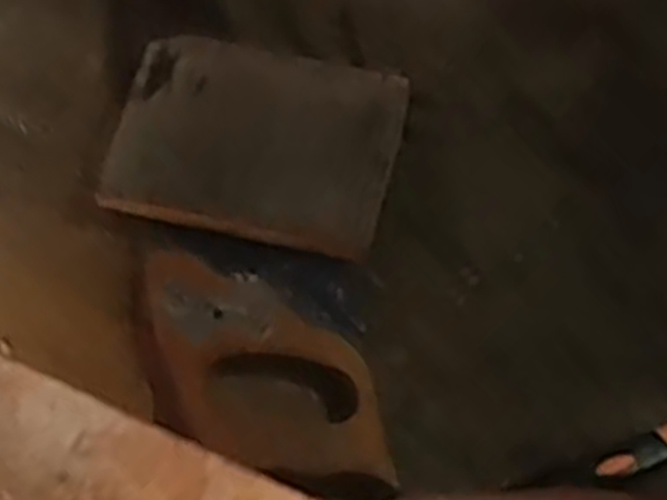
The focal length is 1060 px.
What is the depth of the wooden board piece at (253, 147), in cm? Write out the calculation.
Opposite edges: (119, 118), (392, 173)
True size ≈ 17.8 cm
Apparent size = sqrt((392 - 119)^2 + (173 - 118)^2) = 278 px
Distance from the camera = focal length * true size / apparent size = 1060 * 17.8 / 278 = 67.9 cm
